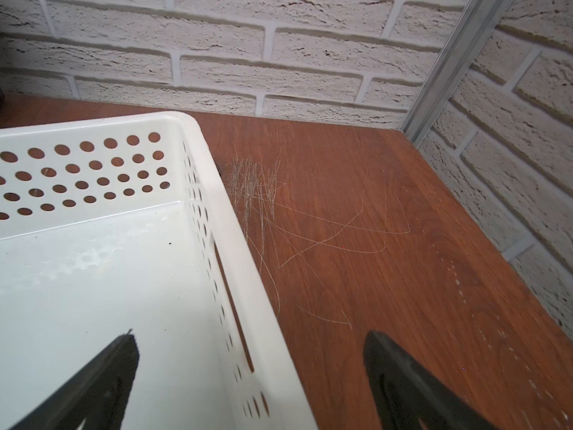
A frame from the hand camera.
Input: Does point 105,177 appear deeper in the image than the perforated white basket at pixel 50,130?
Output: yes
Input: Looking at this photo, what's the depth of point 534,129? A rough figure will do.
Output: 0.30 metres
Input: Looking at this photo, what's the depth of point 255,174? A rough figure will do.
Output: 0.29 metres
